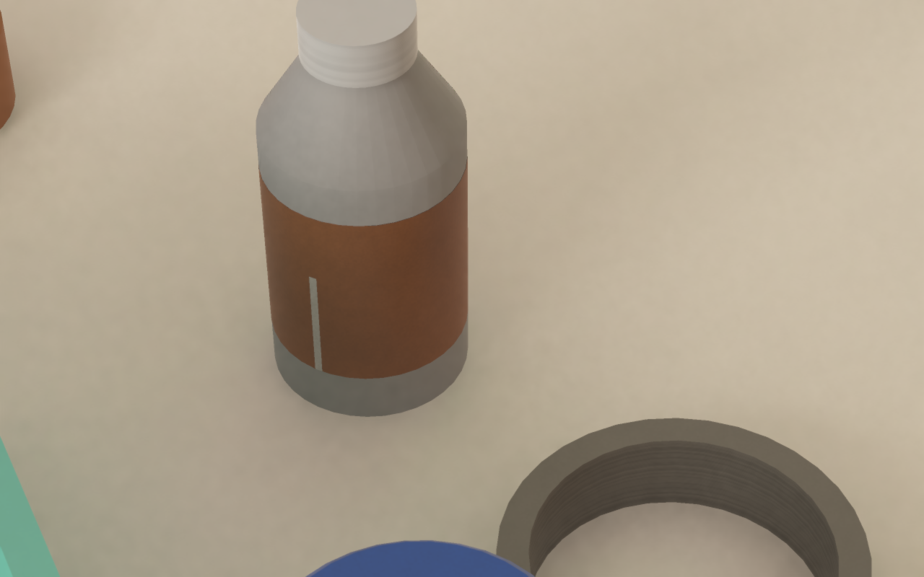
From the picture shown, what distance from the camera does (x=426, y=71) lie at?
0.598 metres

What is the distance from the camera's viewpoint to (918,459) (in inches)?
24.97

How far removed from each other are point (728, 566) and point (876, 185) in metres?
0.159

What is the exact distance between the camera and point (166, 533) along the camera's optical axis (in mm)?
617

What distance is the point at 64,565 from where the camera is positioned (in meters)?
0.609

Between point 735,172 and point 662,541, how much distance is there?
0.150 metres

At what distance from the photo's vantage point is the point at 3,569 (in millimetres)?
467

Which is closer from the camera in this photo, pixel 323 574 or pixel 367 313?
pixel 323 574

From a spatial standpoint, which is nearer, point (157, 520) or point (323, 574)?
point (323, 574)

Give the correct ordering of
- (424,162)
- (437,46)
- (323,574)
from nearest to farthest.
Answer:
(323,574), (424,162), (437,46)

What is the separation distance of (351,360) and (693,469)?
9.6 centimetres

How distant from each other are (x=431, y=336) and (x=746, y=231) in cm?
11.8

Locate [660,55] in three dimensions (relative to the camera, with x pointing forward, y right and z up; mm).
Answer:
(762, 64, 75)

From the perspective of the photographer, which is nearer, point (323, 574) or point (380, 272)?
point (323, 574)

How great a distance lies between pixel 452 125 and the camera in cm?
60.2

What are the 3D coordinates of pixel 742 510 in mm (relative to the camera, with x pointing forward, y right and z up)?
(618, 73, -58)

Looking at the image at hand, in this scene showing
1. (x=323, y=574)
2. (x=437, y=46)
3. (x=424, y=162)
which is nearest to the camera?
(x=323, y=574)

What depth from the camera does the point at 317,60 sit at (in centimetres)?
58.1

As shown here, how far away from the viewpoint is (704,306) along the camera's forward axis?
2.223 feet

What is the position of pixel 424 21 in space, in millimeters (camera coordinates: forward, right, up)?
(776, -12, 88)

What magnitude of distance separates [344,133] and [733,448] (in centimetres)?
12.8

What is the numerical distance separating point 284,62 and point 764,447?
0.235 meters

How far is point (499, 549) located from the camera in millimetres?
581
